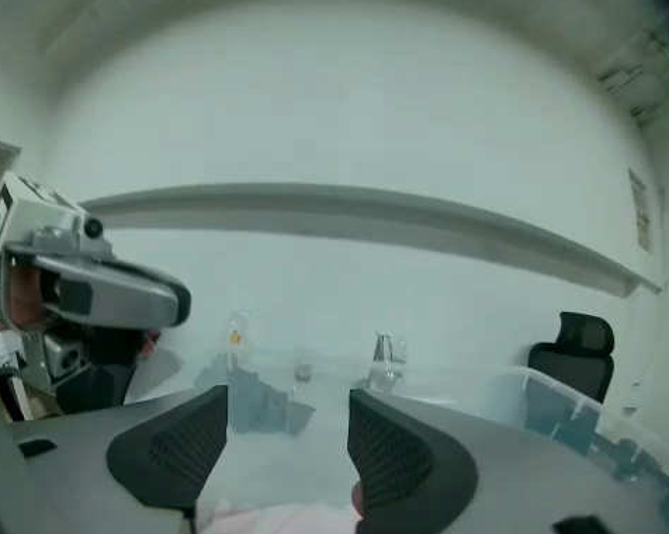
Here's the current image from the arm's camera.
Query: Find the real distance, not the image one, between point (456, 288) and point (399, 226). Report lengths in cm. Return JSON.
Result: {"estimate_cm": 36}
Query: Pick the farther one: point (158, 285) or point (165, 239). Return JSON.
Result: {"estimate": "point (165, 239)"}
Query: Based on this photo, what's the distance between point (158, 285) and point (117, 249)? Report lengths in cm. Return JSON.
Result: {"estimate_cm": 137}
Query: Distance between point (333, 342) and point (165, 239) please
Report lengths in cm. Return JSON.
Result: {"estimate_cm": 96}
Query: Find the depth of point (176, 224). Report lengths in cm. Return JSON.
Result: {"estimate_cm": 86}
